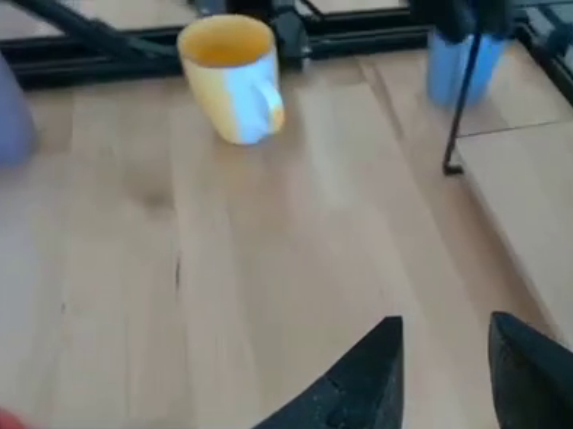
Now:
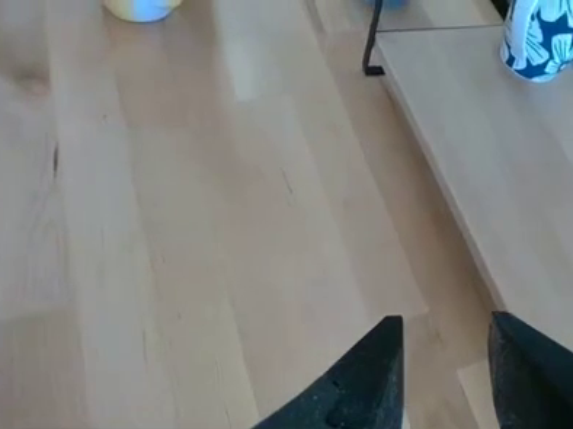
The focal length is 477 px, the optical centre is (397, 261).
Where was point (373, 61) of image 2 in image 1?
[452, 161]
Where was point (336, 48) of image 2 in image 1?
[416, 151]
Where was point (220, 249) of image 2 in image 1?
[318, 352]
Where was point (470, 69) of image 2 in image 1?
[546, 163]
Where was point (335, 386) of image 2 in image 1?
on the gripper
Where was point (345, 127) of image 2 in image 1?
[428, 225]
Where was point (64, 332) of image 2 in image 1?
out of view
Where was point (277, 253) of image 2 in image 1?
hidden
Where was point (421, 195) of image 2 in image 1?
[504, 289]
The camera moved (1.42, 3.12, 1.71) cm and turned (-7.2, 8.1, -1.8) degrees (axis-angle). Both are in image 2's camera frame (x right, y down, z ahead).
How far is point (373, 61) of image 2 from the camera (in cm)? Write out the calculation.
Same point in image 1: (452, 161)
Lens distortion: small
With the camera's turn undone = (452, 161) rotated by (7.2, -8.1, 1.8) degrees = (389, 98)
Parallax in y = 98 - 61 = 37 px
Pixels from centre = 98 - 261 = -163 px
Depth = (focal length · move down - pixels from centre · move ahead) / parallax = (477 · 3.12 - (-163) · 1.71) / 37 = (1488.24 - (-278.73)) / 37 = 1766.97 / 37 = 47.8 cm
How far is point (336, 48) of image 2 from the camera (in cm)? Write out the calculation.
Same point in image 1: (416, 151)
Lens distortion: small
With the camera's turn undone = (416, 151) rotated by (7.2, -8.1, 1.8) degrees = (352, 85)
Parallax in y = 85 - 48 = 37 px
Pixels from centre = 85 - 261 = -176 px
Depth = (focal length · move down - pixels from centre · move ahead) / parallax = (477 · 3.12 - (-176) · 1.71) / 37 = (1488.24 - (-300.96)) / 37 = 1789.2 / 37 = 48.4 cm
